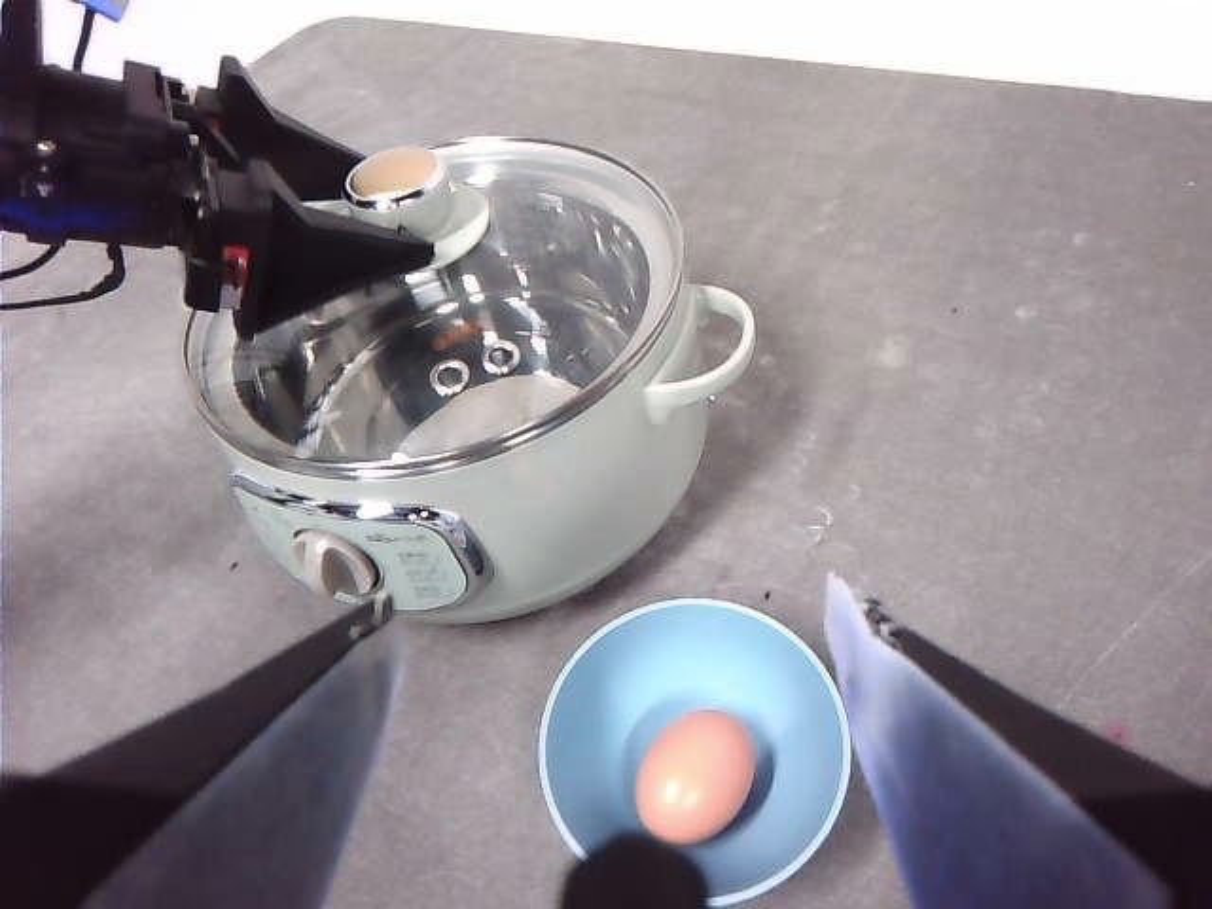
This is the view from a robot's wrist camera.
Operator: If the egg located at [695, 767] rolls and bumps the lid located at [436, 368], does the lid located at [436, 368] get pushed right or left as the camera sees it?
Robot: left
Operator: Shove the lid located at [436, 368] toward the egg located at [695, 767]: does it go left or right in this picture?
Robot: right
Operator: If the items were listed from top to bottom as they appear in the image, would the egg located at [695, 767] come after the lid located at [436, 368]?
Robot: yes
